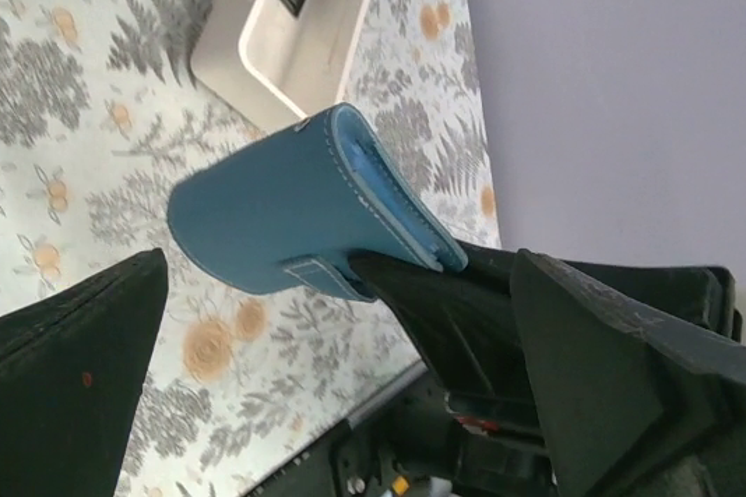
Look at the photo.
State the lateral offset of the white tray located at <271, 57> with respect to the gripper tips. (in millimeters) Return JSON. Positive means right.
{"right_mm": -59}
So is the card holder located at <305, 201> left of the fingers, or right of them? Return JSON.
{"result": "left"}
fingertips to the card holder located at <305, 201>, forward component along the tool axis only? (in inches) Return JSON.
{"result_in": 1.9}
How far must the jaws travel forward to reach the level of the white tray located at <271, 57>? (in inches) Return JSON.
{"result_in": 11.6}
